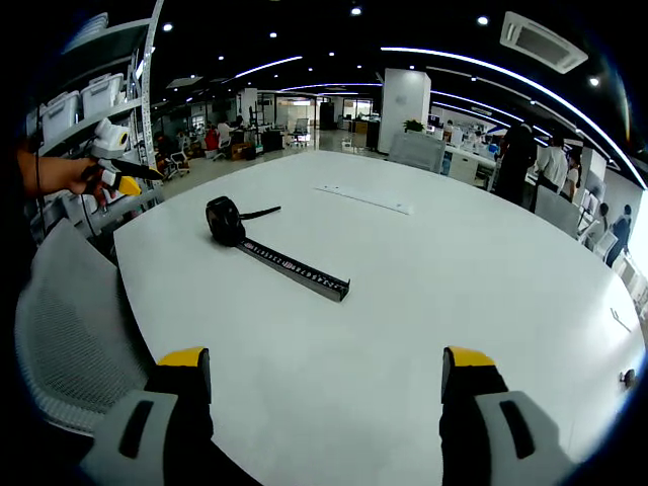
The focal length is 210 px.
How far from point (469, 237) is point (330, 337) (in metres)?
0.420

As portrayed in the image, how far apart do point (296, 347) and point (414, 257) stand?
26.1cm

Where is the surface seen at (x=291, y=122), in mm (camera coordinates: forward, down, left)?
(5295, -3694, 1040)

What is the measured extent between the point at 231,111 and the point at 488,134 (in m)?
7.637

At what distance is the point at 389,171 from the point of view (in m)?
0.850

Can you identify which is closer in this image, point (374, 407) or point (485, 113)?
point (374, 407)

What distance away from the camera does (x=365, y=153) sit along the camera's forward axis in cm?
471.6

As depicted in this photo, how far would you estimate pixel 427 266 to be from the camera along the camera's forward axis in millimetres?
350

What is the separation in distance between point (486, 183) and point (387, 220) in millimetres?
3001

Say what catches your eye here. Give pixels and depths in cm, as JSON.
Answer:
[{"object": "tape measure", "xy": [225, 219], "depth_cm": 35.7}, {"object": "blade", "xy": [295, 270], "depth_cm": 32.0}]

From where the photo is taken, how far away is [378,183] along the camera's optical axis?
2.300 ft

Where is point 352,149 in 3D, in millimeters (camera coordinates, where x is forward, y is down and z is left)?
(4893, -2524, -636)

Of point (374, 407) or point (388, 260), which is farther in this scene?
point (388, 260)

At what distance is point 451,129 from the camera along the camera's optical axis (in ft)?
13.634

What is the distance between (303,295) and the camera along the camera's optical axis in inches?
11.63

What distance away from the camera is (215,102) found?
479.1 cm

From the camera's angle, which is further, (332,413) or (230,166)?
(230,166)

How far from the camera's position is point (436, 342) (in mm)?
229
